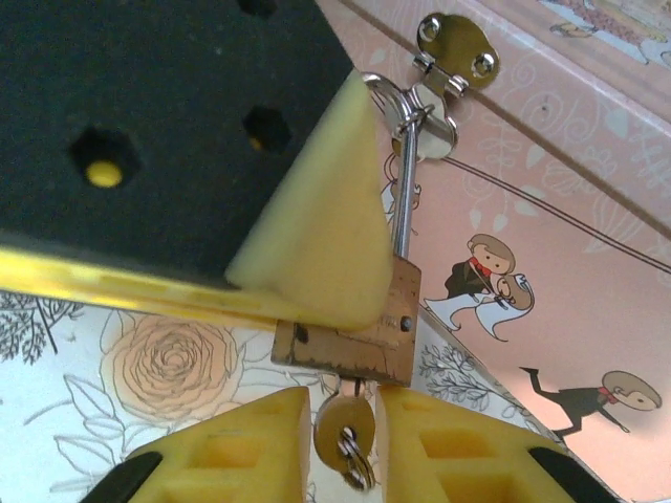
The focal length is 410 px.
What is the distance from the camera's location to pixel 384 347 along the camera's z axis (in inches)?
3.07

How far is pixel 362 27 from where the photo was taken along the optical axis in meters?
0.123

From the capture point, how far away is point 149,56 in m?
0.038

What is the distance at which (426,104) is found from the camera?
0.342ft

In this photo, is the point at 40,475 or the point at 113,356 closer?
the point at 40,475

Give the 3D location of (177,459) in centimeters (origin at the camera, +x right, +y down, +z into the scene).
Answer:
(-2.5, 3.2, 6.3)

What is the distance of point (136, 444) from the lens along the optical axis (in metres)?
0.115

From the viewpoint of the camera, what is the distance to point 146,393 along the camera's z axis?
124 millimetres

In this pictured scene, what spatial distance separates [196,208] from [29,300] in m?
0.128

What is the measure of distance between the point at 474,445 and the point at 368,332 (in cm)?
2.6

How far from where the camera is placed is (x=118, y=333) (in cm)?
13.2

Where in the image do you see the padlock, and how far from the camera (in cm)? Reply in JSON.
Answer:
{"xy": [356, 337], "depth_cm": 7.4}

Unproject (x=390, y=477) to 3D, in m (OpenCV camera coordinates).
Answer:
(0.009, 0.040, 0.072)

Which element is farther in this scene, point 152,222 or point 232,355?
point 232,355

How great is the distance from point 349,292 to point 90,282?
36 mm

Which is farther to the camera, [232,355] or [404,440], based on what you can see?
[232,355]

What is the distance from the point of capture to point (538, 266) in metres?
0.116

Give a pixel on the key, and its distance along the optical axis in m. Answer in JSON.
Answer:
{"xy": [343, 432], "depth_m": 0.078}

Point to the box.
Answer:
[545,210]

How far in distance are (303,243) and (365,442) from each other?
0.053 m
